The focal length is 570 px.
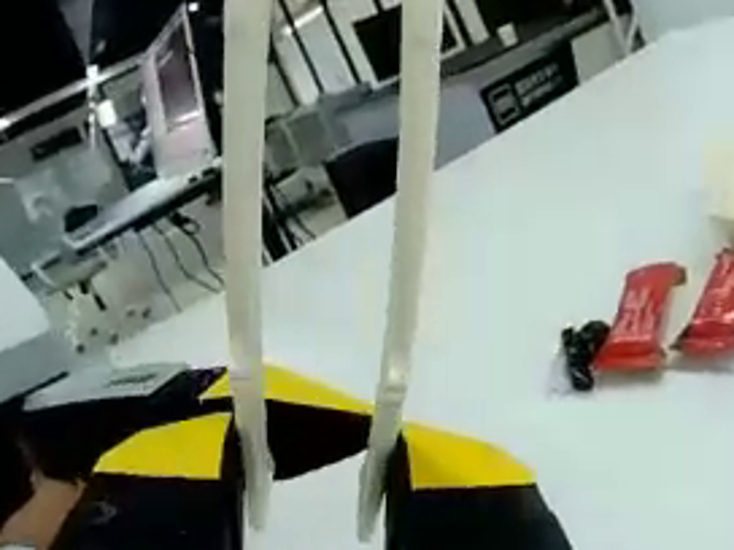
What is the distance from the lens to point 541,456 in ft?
0.768

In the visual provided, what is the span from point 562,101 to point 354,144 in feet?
7.425

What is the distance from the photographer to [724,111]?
0.485 metres

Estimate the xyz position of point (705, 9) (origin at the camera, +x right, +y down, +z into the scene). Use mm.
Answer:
(1556, -1082, 2015)

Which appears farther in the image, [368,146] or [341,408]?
[368,146]

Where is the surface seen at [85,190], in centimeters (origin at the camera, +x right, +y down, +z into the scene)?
(-250.7, -69.3, 460.4)

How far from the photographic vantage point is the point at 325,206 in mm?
4111

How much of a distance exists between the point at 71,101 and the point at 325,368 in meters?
5.078

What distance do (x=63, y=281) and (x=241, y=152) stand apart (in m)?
3.982

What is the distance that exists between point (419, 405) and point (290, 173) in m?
4.361

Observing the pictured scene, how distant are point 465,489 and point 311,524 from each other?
0.607ft

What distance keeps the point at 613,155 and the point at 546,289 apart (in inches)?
9.72

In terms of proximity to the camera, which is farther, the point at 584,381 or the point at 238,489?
the point at 584,381

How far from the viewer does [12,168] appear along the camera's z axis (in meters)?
4.399

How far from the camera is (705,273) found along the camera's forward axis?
28.8 centimetres

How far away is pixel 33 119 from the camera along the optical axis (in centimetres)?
437.5

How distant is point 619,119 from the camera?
63.0cm

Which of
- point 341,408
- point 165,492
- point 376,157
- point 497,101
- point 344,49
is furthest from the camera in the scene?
point 344,49

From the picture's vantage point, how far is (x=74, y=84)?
14.441 ft

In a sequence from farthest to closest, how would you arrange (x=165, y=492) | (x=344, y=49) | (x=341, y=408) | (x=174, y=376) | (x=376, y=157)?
(x=344, y=49) → (x=376, y=157) → (x=174, y=376) → (x=341, y=408) → (x=165, y=492)

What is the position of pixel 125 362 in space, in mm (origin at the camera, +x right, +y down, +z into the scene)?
(-250, 100, 560)

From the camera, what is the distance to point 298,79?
5.045m

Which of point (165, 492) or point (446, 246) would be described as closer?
point (165, 492)
